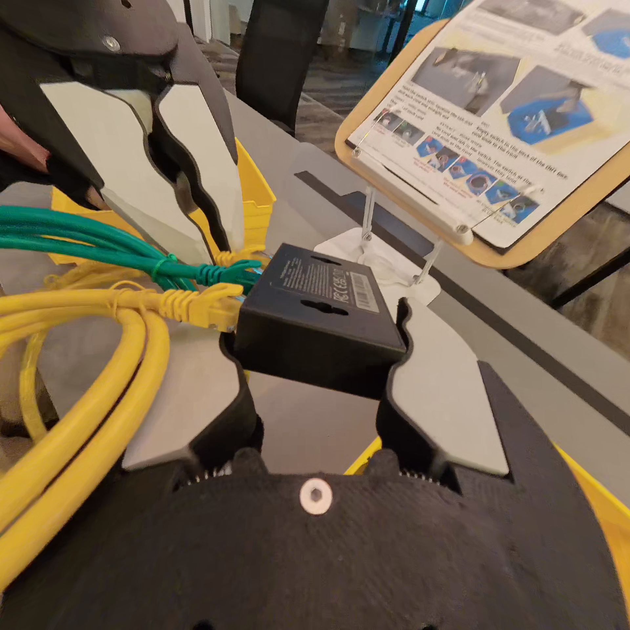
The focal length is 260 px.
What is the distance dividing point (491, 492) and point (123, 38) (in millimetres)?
208

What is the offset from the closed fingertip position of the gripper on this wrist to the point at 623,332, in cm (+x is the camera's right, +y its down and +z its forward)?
(207.2, 12.8, 163.4)

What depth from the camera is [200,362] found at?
83 mm

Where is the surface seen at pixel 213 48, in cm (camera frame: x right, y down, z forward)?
(-141.8, -370.7, 368.0)

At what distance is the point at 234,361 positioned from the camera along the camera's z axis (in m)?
0.08

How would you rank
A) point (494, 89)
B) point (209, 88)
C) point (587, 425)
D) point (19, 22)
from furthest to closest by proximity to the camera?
point (587, 425) → point (494, 89) → point (209, 88) → point (19, 22)

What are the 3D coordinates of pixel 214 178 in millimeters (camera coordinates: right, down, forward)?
(-52, -71, 137)

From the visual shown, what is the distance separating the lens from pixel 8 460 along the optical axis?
0.26m

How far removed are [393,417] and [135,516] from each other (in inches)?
2.33

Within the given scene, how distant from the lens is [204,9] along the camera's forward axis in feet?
11.82

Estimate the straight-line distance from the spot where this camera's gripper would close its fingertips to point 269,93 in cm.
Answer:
139.7

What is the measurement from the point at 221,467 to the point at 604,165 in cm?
44.8

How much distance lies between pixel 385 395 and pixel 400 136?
425 mm

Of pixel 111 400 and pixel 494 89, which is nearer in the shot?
pixel 111 400

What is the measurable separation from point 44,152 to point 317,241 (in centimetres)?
43.8

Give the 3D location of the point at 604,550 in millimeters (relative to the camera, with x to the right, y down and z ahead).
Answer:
(51, 42, 47)

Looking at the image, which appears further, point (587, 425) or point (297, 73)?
point (297, 73)

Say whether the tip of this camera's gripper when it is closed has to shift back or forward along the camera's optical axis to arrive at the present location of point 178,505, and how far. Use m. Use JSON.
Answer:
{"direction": "back", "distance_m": 0.096}

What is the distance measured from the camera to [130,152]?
11.6 cm

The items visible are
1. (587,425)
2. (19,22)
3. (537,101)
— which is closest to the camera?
(19,22)

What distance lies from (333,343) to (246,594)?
0.189 feet

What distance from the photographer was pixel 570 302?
1866 mm

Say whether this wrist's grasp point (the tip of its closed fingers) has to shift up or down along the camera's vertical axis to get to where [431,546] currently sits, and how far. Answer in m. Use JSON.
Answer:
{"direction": "down", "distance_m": 0.048}

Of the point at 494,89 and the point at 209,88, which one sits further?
the point at 494,89

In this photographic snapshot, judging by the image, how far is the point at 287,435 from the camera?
306 mm

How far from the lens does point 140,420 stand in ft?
0.20

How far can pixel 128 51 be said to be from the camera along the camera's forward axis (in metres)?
0.12
